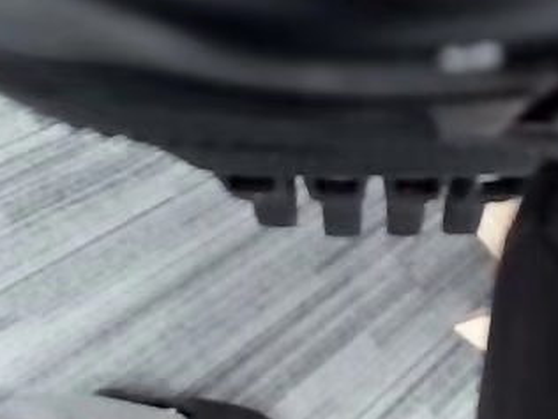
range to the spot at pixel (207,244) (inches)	20.9
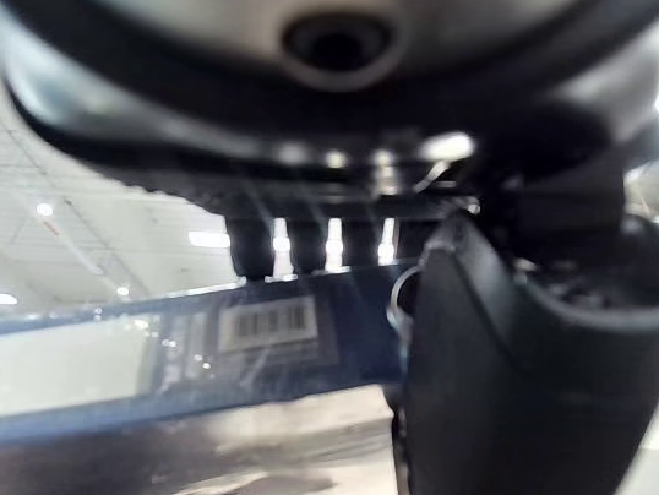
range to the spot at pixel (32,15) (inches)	1.6
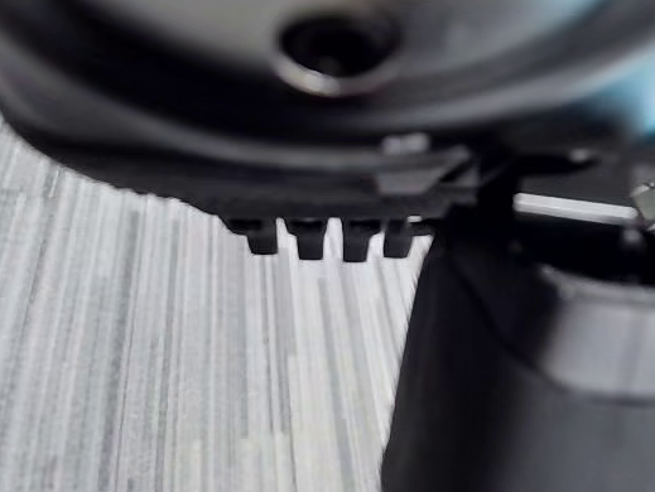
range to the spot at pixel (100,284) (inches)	19.8
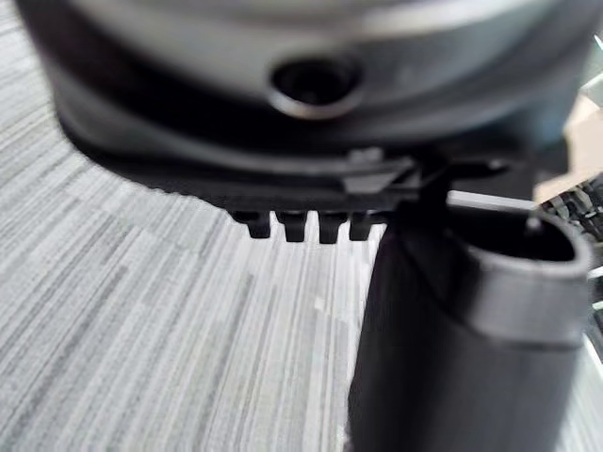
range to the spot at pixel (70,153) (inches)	18.2
